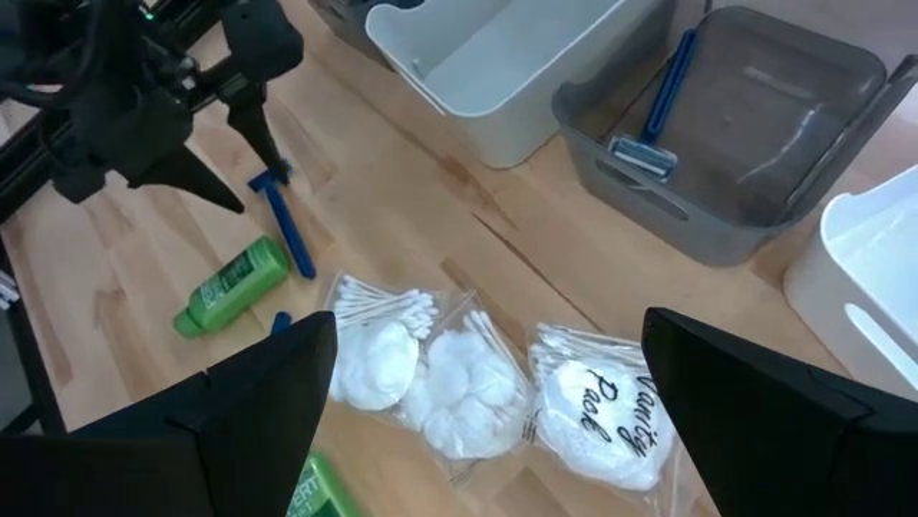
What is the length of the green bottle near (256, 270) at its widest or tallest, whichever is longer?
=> 4.0 inches
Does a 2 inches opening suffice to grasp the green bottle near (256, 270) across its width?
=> Yep
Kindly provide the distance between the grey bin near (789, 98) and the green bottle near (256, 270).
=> 15.3 inches
